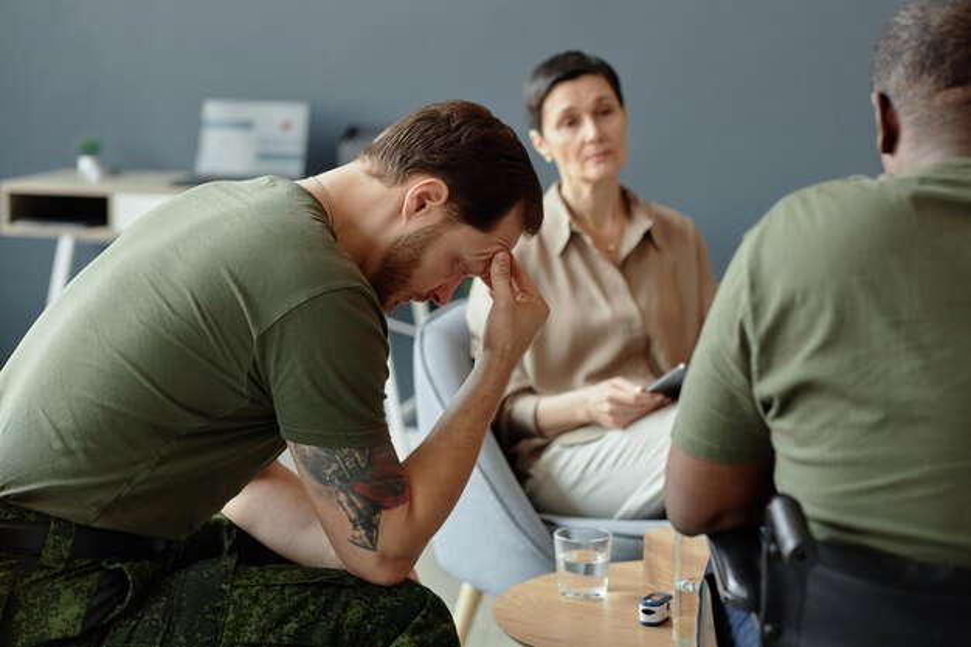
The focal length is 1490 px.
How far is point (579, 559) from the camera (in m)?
2.094
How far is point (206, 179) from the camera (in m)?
4.113
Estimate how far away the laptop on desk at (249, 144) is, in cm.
417.6
